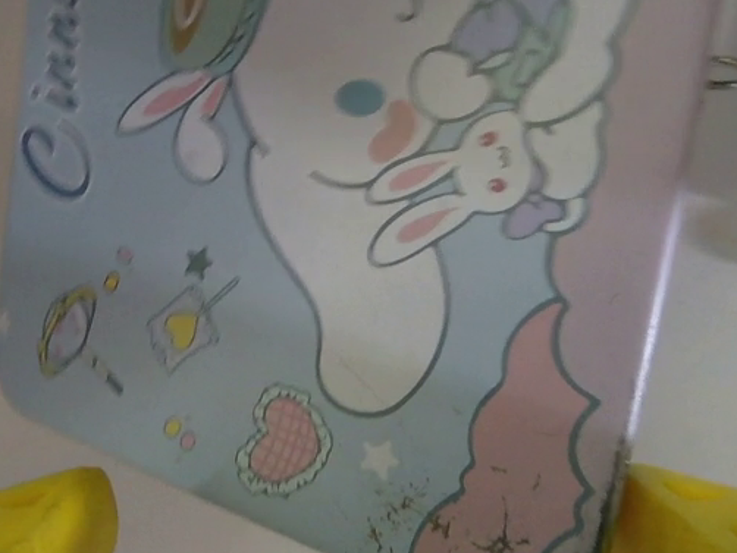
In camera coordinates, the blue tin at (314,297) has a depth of 3 inches.
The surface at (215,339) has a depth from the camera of 4 inches.
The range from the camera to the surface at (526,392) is 3 inches.
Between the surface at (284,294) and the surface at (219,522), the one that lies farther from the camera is the surface at (219,522).
